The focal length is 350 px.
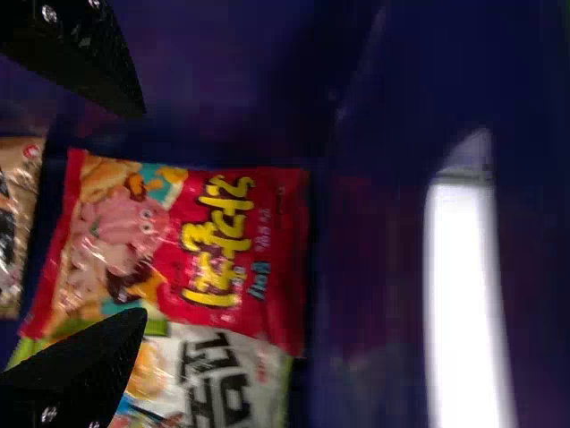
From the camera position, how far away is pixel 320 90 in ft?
0.86

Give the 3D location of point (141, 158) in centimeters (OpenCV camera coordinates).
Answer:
(-15.1, -5.8, 37.2)

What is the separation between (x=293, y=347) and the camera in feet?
1.02

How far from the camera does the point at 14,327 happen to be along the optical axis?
0.34m

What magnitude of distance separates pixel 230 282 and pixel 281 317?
54mm

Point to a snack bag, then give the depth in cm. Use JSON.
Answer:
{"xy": [178, 245], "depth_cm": 29.7}

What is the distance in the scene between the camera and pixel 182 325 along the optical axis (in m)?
0.30

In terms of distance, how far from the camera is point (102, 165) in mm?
330

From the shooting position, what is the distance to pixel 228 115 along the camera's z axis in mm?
297

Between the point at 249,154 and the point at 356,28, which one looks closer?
the point at 356,28

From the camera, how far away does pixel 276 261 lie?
0.31m

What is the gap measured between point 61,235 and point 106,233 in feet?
0.17

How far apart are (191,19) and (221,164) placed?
0.18 meters

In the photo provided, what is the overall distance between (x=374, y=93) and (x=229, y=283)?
0.18 m

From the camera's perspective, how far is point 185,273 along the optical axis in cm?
29.2

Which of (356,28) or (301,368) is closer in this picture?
(356,28)

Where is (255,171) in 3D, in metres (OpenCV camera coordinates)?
(-0.029, -0.042, 0.345)
